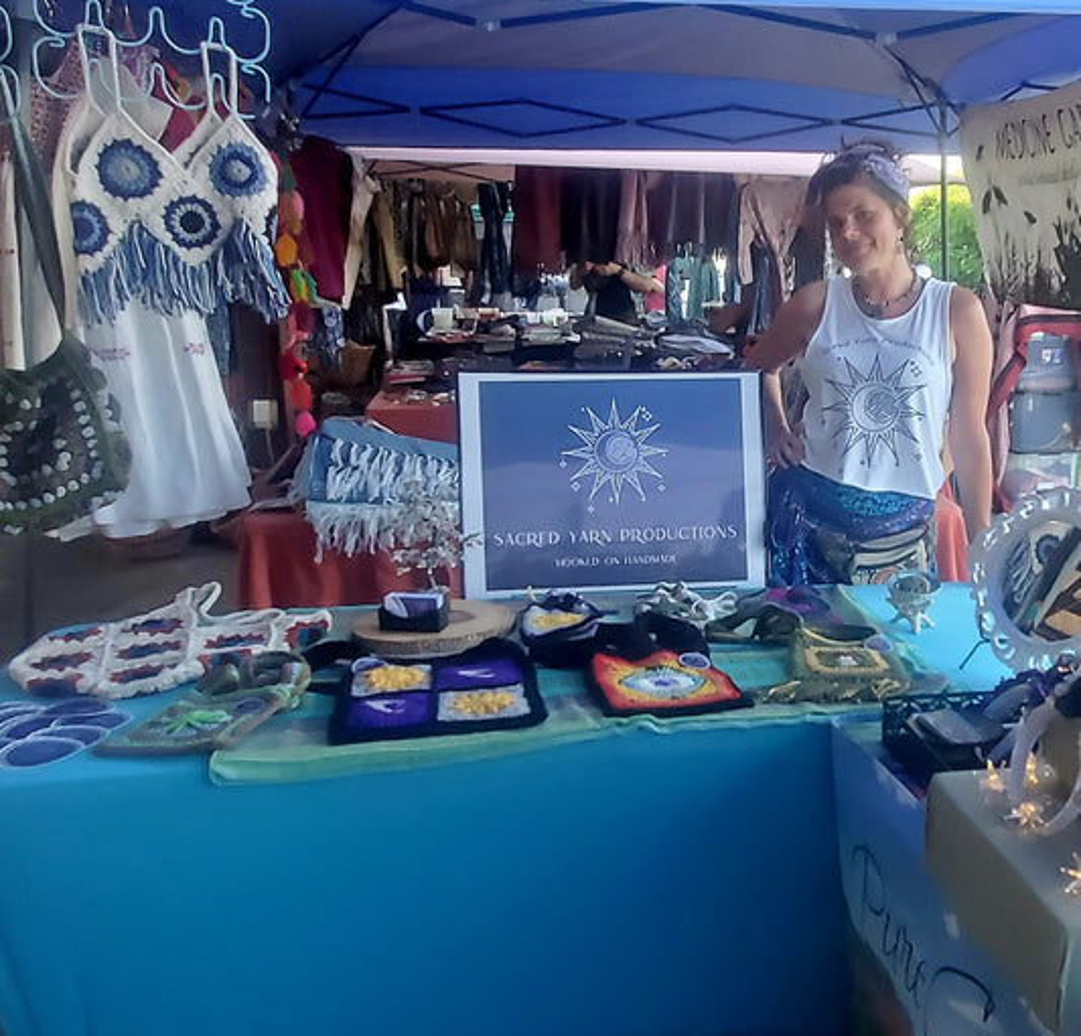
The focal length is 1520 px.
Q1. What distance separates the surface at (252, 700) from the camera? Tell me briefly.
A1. I'd say 2.26 m.

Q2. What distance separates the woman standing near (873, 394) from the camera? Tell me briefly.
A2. I'd say 2.97 m.

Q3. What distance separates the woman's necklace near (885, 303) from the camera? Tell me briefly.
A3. I'd say 2.98 m.

